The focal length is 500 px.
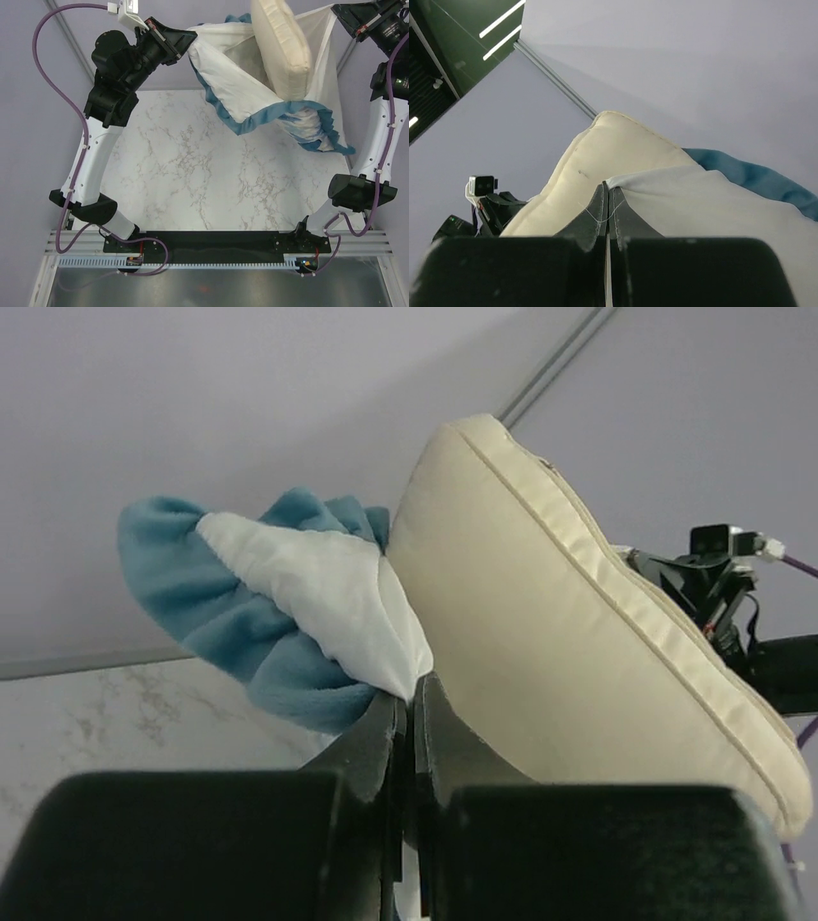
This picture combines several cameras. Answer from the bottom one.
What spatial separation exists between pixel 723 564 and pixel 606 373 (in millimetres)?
447

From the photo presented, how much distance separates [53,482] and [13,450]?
0.048 metres

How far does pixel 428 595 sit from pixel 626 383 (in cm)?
72.6

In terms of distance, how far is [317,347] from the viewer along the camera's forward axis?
526 millimetres

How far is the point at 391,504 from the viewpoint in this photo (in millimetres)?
850

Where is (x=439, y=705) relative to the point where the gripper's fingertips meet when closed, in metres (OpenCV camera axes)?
(0.007, 0.001, -0.040)

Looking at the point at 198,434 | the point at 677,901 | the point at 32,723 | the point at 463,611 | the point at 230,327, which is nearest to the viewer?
the point at 677,901

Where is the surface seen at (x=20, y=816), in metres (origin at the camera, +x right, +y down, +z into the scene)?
(-0.431, 0.219, 0.541)

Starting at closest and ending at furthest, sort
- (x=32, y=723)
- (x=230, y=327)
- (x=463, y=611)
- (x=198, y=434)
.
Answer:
(x=463, y=611)
(x=230, y=327)
(x=198, y=434)
(x=32, y=723)

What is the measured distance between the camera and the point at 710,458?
0.681 meters

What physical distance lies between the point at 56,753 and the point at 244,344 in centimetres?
52.2

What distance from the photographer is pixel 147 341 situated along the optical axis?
1.395 feet

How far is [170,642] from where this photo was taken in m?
0.804

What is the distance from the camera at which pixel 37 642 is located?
2.083 feet

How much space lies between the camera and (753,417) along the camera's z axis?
2.138 ft

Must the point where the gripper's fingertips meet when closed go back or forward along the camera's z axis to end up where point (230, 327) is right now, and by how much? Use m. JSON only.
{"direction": "forward", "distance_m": 0.308}

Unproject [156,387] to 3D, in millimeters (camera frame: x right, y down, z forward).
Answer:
(-241, -213, 461)

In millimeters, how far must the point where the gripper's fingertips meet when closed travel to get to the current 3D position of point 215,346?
453

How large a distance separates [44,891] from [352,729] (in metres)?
0.068

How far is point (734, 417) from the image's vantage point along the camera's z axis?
2.176 feet

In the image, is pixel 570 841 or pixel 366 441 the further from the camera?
pixel 366 441

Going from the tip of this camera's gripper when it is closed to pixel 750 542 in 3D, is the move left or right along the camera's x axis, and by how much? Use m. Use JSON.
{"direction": "right", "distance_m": 0.318}

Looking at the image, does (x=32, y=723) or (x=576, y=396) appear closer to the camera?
(x=32, y=723)

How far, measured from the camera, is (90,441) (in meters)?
0.466

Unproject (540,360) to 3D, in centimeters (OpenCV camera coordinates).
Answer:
(19.3, -39.4, 76.7)

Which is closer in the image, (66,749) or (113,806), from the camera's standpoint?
(113,806)

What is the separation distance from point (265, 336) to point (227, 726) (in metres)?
0.557
